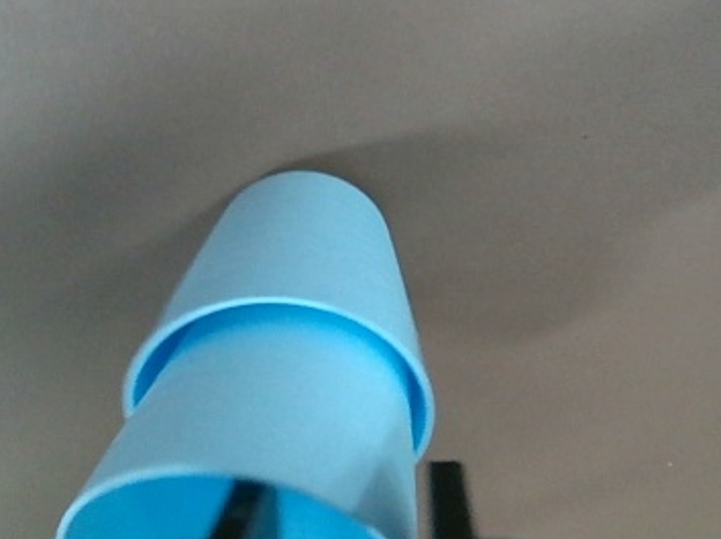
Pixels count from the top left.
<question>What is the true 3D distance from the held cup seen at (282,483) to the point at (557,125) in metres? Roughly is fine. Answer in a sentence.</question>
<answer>The held cup seen at (282,483) and the point at (557,125) sit about 0.16 m from each other.</answer>
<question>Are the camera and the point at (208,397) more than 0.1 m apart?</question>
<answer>yes</answer>
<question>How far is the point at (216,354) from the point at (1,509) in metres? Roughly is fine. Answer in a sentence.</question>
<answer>A straight line from the point at (216,354) to the point at (1,509) would be 0.21 m long.</answer>
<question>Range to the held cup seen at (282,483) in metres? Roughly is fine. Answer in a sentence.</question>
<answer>In camera coordinates, the held cup seen at (282,483) has a depth of 0.14 m.</answer>
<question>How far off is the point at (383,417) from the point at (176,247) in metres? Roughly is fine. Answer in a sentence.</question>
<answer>In the real scene, the point at (176,247) and the point at (383,417) are separated by 0.13 m, point to point.</answer>
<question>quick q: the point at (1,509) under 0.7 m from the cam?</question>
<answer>yes</answer>
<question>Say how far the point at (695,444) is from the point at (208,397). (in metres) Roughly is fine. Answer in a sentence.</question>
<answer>The point at (208,397) lies at a distance from the point at (695,444) of about 0.24 m.</answer>
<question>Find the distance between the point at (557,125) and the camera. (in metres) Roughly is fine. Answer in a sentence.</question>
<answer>The picture puts the point at (557,125) at a depth of 0.25 m.</answer>
